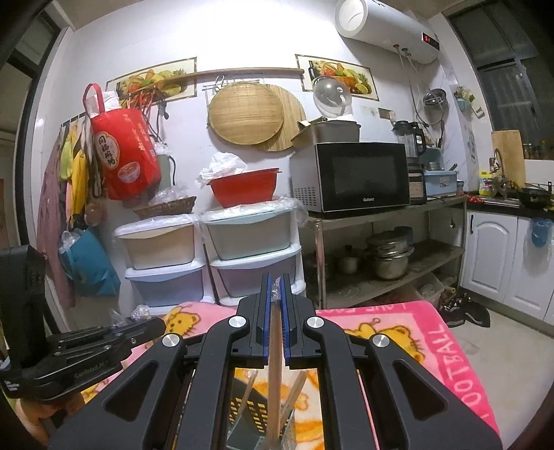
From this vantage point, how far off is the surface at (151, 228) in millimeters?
649
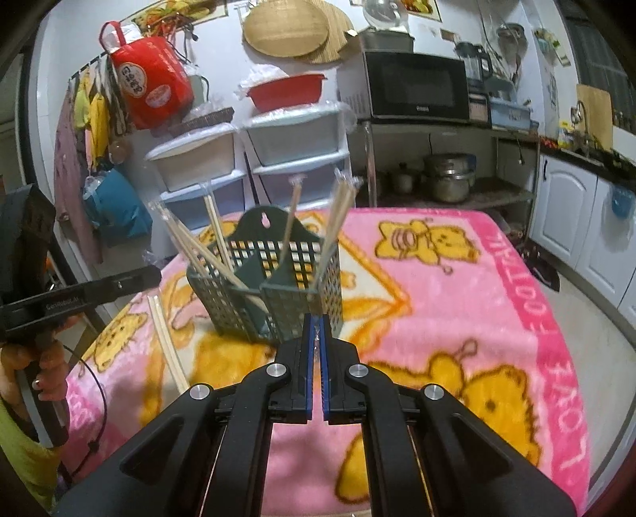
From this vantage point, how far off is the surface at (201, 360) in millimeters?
289
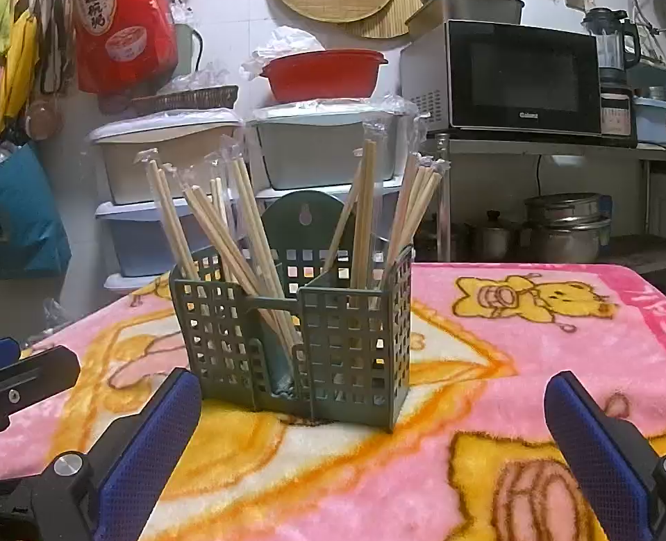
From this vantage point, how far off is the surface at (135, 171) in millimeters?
839
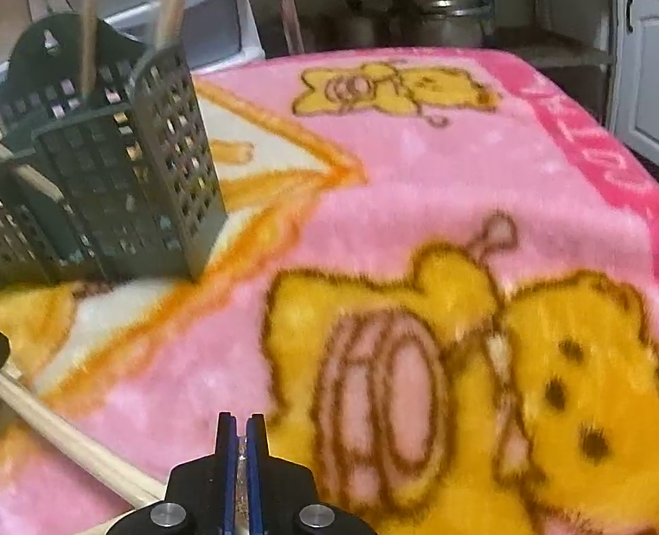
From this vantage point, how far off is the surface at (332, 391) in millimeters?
176
